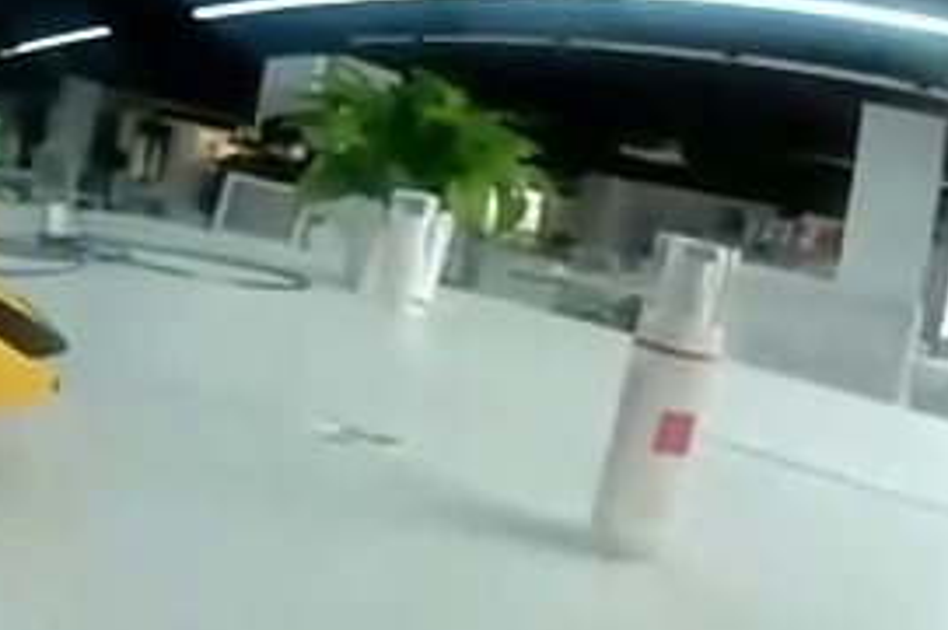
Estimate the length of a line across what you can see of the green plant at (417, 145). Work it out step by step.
True size ≈ 33.7 cm
Endpoints: (294, 120), (534, 169)
Apparent size = √((534 − 294)² + (169 − 120)²) = 245 px
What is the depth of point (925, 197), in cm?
377.9
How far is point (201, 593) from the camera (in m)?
0.19
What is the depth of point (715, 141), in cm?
466.2
